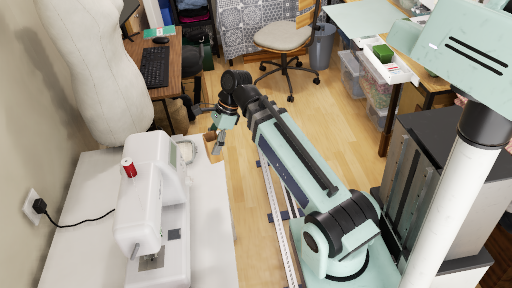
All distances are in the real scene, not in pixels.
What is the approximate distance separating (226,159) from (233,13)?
4.413ft

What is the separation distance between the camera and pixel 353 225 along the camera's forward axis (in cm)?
78.4

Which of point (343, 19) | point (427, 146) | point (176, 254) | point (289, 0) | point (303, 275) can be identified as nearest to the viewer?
point (427, 146)

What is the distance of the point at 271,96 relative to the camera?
2943 mm

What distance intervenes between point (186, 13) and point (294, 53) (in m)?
1.060

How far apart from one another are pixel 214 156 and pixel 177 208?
0.198 m

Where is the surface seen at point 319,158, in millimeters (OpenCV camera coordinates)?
(156, 36, 868)

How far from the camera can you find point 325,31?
313.0 cm

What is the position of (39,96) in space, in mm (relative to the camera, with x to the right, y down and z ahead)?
(-764, -168, 1249)

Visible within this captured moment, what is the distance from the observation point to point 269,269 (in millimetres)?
1804

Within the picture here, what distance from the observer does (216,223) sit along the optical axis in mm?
1143

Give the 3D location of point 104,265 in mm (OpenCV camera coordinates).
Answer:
(-455, 365, 1063)

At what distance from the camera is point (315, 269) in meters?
0.854

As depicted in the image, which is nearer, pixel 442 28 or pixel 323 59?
pixel 442 28

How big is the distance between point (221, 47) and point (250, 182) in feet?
6.290

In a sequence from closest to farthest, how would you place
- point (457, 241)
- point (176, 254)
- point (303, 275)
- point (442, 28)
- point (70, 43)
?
1. point (442, 28)
2. point (457, 241)
3. point (303, 275)
4. point (176, 254)
5. point (70, 43)

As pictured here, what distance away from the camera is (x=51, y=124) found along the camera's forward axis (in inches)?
51.22

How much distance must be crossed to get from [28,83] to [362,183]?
178.2cm

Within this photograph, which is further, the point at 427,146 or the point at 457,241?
the point at 457,241

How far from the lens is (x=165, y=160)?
3.355 feet

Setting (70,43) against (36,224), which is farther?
(70,43)

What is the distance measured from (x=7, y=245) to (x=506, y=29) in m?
1.170

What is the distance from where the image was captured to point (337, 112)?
2.712m
